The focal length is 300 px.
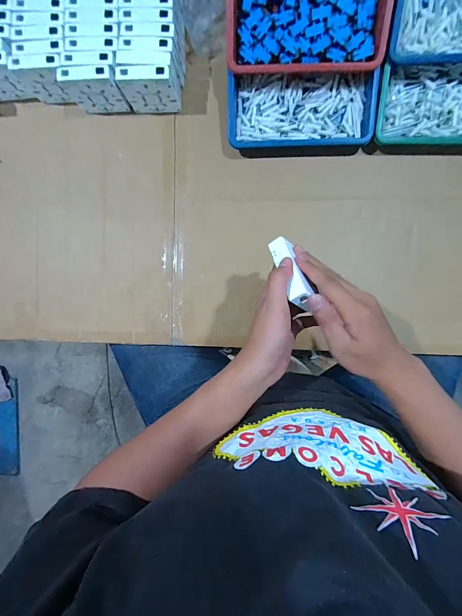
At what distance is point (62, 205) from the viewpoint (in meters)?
0.575

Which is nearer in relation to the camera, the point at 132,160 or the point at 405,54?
the point at 405,54

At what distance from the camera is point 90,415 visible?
1.353 meters

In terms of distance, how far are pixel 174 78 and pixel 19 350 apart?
1345 millimetres

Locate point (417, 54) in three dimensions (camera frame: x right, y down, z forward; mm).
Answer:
(279, -379, 447)

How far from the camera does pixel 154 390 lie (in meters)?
0.561

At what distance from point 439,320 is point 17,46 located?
821 mm

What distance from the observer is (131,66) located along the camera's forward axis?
0.460m

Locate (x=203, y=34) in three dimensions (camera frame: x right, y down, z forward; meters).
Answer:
(-0.047, -0.475, 0.518)

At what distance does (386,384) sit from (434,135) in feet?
1.396

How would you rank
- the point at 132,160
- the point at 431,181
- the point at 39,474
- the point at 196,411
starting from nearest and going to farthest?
the point at 196,411
the point at 431,181
the point at 132,160
the point at 39,474

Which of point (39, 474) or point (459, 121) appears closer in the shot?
point (459, 121)

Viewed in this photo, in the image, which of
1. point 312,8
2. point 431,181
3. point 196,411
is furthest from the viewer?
point 431,181

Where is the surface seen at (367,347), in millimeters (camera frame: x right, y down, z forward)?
(146, 42, 319)

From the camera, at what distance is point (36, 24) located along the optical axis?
464mm

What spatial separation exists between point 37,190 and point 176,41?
35.9cm

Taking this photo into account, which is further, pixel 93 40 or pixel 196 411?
pixel 93 40

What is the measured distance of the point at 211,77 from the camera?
1.740 feet

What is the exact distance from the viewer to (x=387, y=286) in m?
0.522

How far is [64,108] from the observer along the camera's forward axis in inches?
21.94

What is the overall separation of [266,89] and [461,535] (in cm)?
60.8

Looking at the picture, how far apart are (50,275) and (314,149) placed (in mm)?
543

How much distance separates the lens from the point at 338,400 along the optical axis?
40.3 cm
